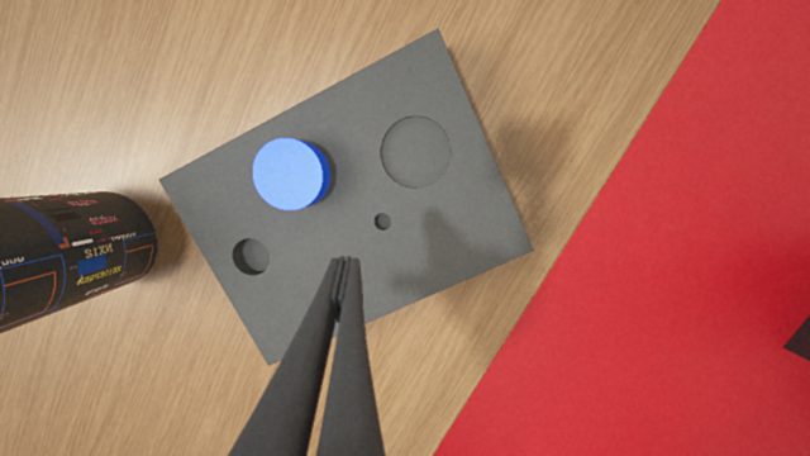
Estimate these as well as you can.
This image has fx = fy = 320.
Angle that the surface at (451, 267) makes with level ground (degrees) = 0 deg
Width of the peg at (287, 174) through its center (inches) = 1.6 inches
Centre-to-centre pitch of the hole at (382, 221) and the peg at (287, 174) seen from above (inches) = 2.4 inches
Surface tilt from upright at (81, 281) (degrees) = 1 deg
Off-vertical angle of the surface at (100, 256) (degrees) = 0 deg
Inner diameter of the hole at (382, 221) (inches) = 0.4 inches
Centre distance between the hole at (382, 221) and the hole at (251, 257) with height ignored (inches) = 3.6 inches
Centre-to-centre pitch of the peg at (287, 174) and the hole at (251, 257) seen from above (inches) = 2.5 inches
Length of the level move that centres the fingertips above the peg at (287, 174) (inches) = 2.4 inches
